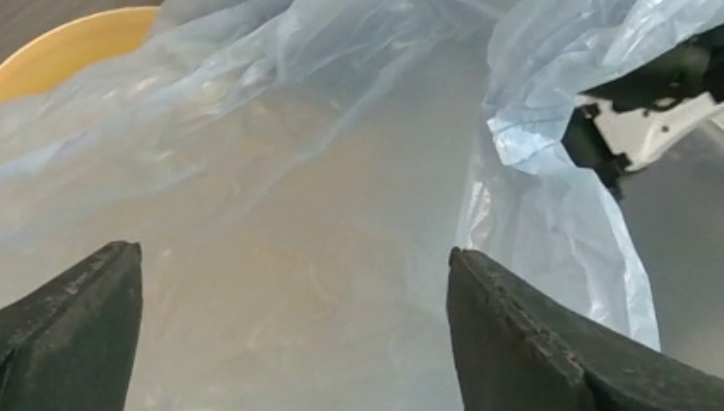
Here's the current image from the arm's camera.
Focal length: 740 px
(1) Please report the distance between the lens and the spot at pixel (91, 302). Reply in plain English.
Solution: The camera is 112 mm from the spot at pixel (91, 302).
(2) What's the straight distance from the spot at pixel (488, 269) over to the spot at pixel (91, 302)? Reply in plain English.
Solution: That's roughly 65 mm.
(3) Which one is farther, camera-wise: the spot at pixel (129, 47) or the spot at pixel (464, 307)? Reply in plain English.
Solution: The spot at pixel (129, 47) is the farther one.
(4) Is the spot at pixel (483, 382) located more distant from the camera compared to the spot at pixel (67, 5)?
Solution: no
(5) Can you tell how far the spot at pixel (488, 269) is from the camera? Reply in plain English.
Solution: The spot at pixel (488, 269) sits about 127 mm away.
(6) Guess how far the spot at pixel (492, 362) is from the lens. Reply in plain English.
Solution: The spot at pixel (492, 362) sits about 117 mm away.
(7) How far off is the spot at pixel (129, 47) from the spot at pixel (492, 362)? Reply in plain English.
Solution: 348 mm or so.
